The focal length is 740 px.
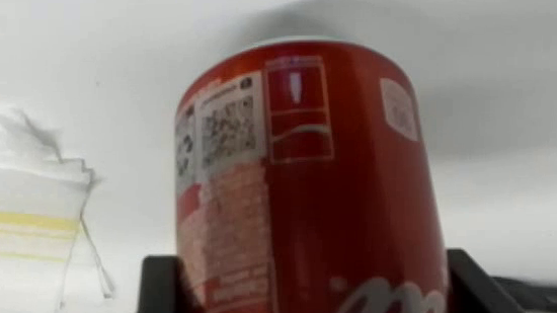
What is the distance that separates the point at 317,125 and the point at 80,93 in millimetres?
81

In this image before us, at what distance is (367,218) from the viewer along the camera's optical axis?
138mm

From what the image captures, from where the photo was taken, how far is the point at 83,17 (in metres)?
0.176

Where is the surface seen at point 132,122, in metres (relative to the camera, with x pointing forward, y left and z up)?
(0.210, 0.042, 0.010)

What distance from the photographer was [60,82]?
0.194m

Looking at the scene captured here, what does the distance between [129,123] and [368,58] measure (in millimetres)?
80

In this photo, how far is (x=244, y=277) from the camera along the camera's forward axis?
0.134 m

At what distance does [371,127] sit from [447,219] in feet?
0.447

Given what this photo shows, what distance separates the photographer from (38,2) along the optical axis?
171 millimetres

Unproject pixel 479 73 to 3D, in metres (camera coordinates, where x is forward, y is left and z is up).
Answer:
(0.207, -0.051, 0.021)

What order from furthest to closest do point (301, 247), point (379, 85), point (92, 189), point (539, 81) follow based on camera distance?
point (92, 189) → point (539, 81) → point (379, 85) → point (301, 247)

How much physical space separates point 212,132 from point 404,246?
44mm

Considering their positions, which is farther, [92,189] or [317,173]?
[92,189]

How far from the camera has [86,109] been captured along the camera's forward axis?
0.671 ft

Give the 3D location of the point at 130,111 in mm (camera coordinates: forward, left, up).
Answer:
(207, 42, 13)

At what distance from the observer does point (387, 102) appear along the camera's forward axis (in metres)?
0.156

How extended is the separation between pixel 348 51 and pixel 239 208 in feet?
0.136

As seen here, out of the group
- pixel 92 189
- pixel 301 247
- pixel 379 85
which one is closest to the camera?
pixel 301 247

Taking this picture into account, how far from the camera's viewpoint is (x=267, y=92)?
151 mm

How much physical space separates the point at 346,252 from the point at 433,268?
19mm

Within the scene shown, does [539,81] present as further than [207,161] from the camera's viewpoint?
Yes

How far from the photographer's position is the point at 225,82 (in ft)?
0.513

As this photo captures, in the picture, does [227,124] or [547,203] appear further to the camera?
[547,203]
